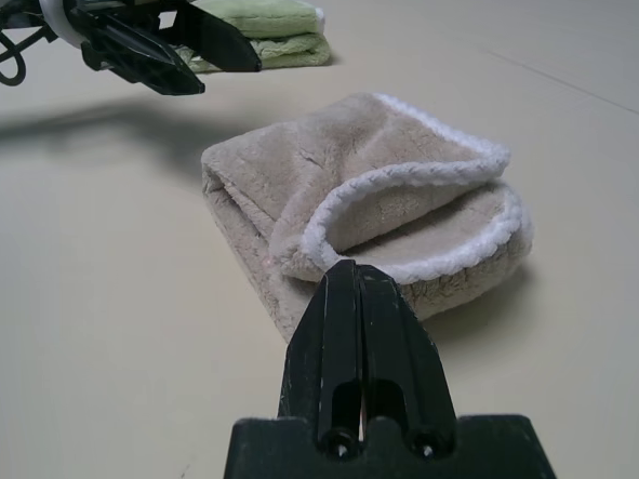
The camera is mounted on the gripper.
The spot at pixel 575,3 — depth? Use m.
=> 0.745 m
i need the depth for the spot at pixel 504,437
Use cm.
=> 6.2 cm
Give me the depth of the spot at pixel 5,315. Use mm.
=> 193 mm
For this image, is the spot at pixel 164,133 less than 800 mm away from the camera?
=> yep
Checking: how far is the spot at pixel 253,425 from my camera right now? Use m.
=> 0.064 m
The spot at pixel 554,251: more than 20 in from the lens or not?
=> nope
